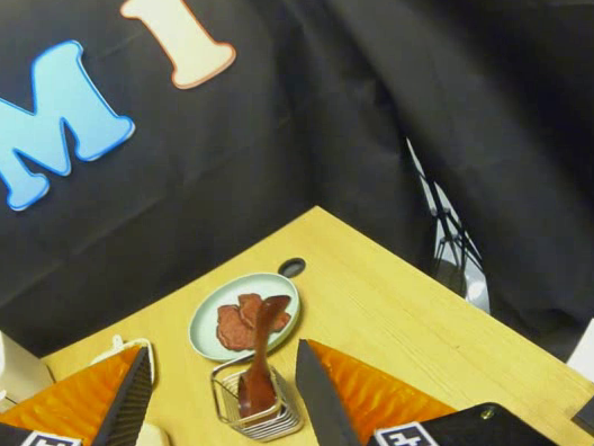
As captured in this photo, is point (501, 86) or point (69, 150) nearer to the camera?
point (501, 86)

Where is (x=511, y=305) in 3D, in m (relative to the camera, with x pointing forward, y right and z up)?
(0.808, 0.577, -0.249)

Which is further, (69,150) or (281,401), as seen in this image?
(69,150)

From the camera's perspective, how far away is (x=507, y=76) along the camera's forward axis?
0.558 metres

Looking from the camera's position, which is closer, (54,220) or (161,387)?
(161,387)

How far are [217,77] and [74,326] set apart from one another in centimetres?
79.0

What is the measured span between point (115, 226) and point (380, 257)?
580 mm

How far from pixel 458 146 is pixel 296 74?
16.44 inches

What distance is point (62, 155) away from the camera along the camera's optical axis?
0.656 m

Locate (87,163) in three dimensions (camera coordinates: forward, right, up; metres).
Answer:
(0.688, -0.456, 0.145)

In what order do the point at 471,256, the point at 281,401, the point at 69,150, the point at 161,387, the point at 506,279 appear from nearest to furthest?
1. the point at 281,401
2. the point at 161,387
3. the point at 69,150
4. the point at 506,279
5. the point at 471,256

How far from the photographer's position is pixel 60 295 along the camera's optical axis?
0.730 m

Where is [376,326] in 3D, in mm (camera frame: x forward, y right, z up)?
(486, 117, -163)

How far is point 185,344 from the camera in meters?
0.597

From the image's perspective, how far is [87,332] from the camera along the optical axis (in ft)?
2.581

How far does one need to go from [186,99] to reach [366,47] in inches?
16.79

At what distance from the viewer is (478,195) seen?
0.725m

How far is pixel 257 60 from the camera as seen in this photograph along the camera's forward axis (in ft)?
2.505

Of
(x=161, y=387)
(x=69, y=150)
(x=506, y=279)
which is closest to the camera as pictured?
(x=161, y=387)

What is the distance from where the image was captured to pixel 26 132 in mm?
599

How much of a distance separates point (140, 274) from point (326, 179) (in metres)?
0.532

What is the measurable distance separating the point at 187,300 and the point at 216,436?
360mm

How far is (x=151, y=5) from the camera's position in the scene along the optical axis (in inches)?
24.99
